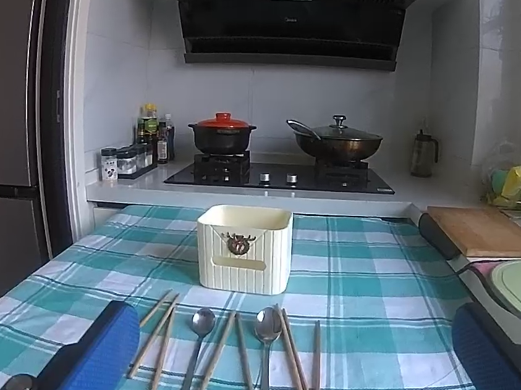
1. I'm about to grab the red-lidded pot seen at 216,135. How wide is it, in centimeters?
20.6
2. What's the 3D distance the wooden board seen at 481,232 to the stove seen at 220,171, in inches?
35.7
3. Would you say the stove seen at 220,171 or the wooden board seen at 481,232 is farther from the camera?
stove
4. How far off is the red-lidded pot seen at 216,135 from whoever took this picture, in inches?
51.8
